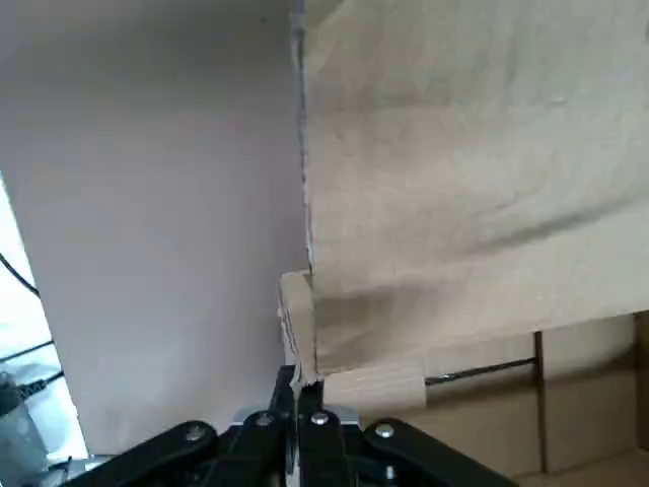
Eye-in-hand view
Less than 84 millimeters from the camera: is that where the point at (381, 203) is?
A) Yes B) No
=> B)
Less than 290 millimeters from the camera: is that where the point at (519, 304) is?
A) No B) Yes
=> B)
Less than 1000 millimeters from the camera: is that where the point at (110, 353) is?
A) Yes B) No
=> A)
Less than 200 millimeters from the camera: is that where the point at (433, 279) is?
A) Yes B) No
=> A)
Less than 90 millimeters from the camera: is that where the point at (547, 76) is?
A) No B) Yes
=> A)
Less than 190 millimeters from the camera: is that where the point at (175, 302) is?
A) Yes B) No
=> B)
